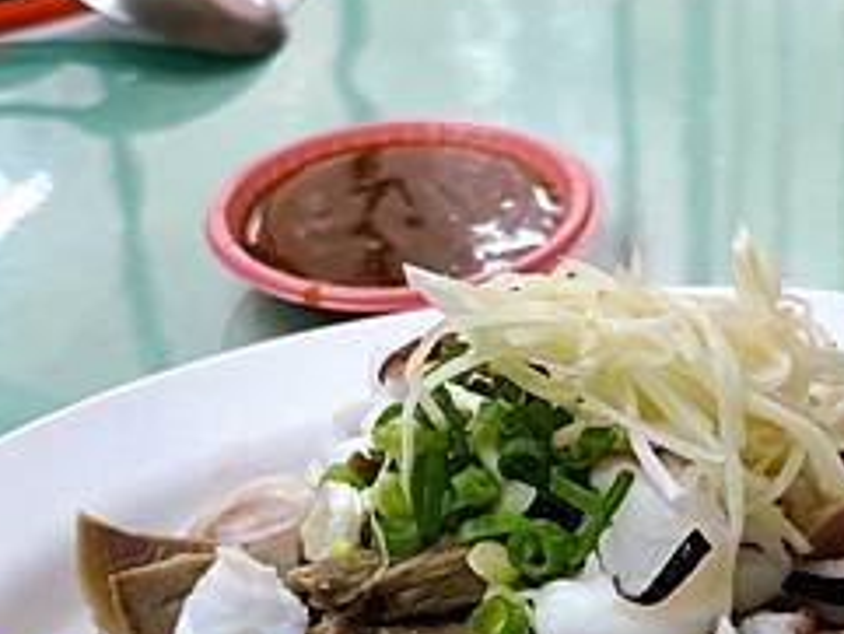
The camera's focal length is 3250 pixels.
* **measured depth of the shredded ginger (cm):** 58
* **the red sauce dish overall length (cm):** 9
